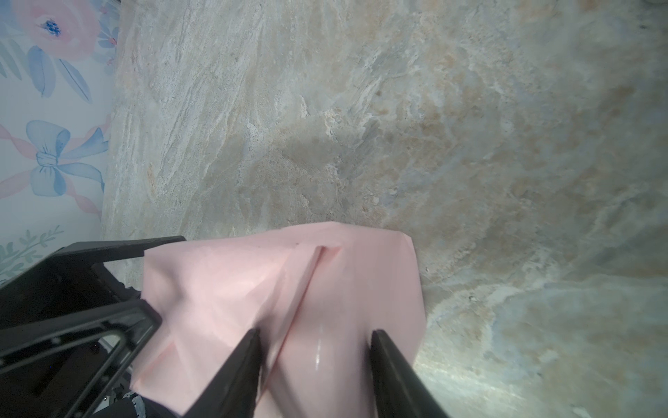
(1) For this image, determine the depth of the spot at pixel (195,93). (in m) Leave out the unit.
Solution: 0.353
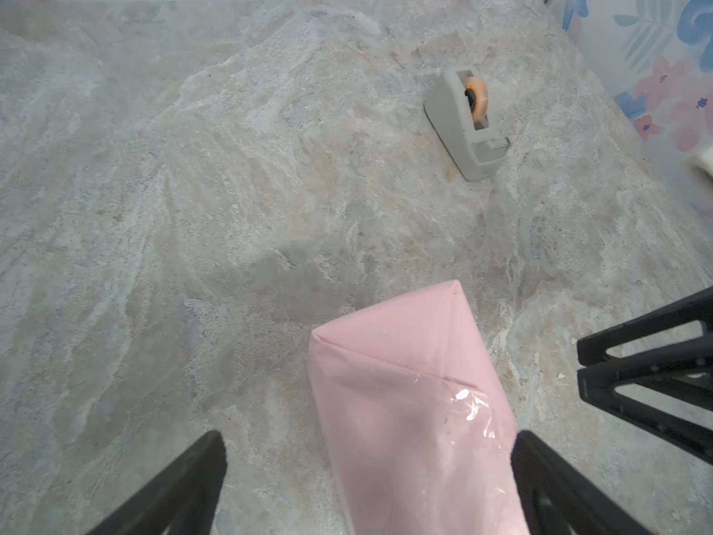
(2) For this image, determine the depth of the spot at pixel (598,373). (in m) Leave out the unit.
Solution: 0.143
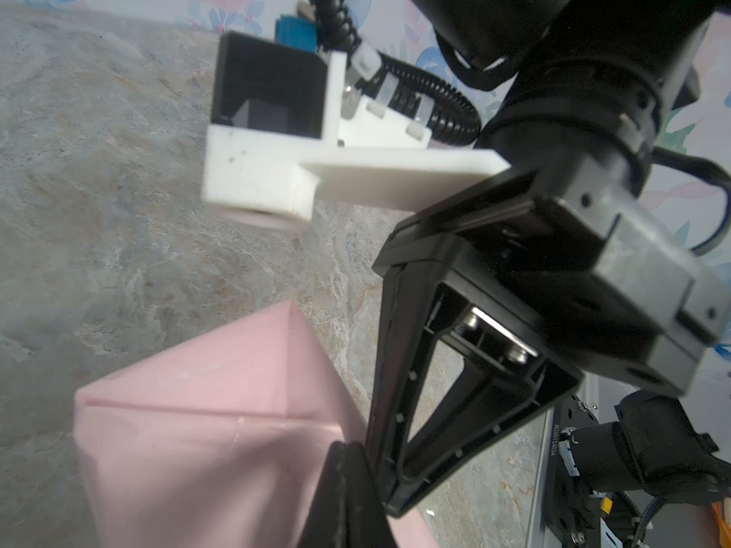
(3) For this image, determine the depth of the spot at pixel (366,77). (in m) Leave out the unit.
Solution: 0.104
